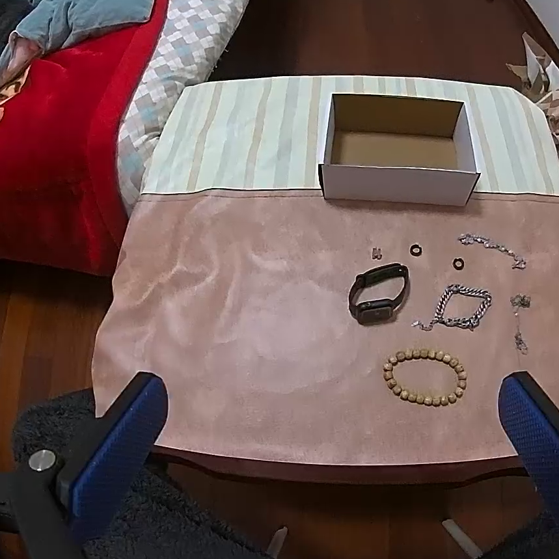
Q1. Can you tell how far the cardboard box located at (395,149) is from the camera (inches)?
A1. Around 20.6 inches.

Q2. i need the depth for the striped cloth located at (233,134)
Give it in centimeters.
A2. 54.6 centimeters or so.

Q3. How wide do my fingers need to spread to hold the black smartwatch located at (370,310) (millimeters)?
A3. I'd put it at 68 millimeters.

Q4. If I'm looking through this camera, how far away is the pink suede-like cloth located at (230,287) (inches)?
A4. Around 17.6 inches.

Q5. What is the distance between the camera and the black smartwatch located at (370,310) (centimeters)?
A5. That's 40.2 centimeters.

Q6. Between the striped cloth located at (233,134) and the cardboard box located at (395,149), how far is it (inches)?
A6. ~9.2 inches

